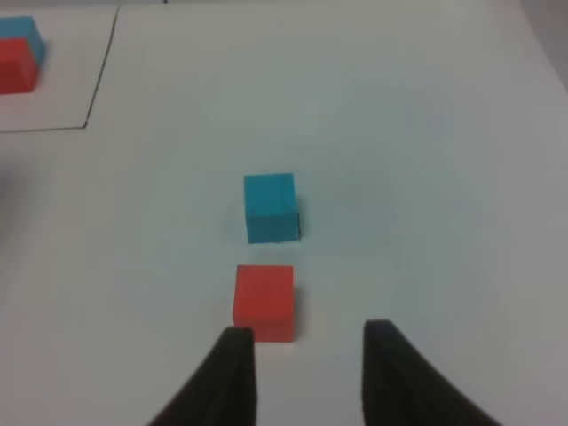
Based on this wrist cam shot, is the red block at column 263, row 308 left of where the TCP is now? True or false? true
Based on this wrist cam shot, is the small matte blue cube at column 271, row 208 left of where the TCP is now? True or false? true
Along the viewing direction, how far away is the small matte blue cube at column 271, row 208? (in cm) 41.4
